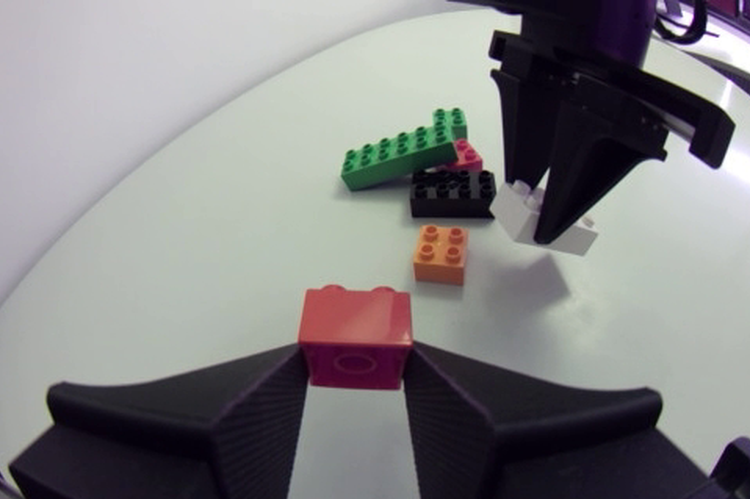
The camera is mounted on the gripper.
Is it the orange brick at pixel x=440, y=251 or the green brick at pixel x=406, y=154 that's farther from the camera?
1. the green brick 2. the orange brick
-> 1.
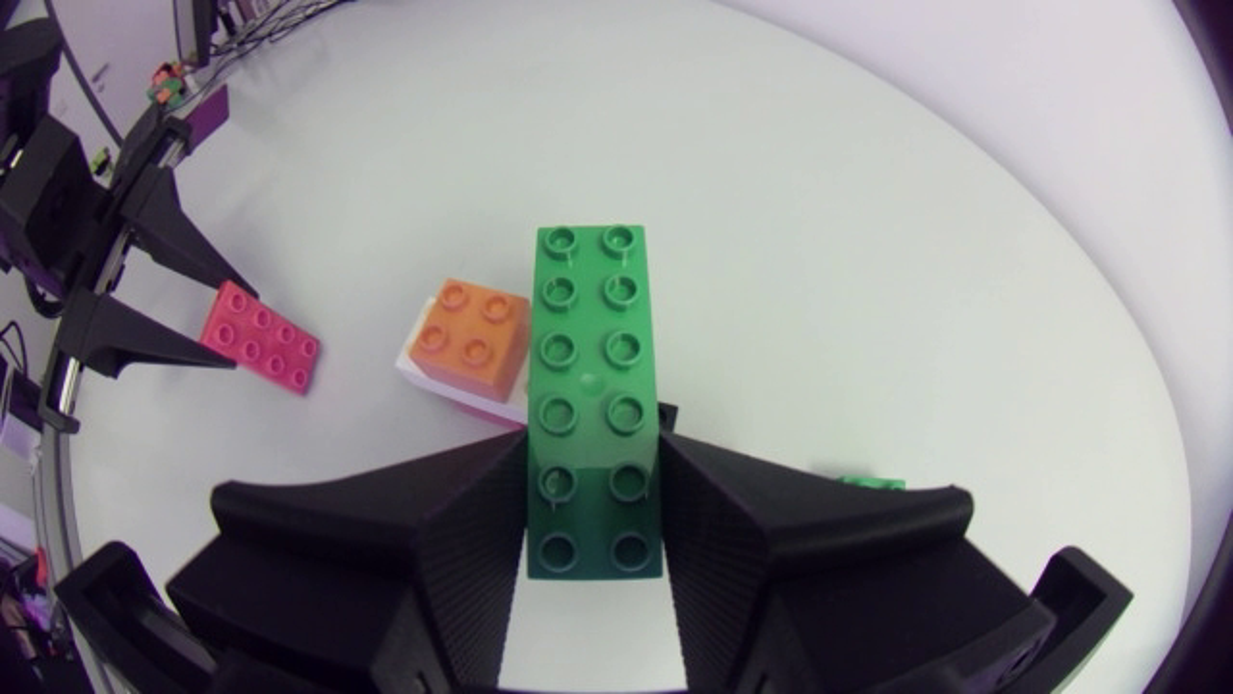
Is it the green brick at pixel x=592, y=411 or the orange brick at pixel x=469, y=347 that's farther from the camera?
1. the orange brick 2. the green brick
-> 1.
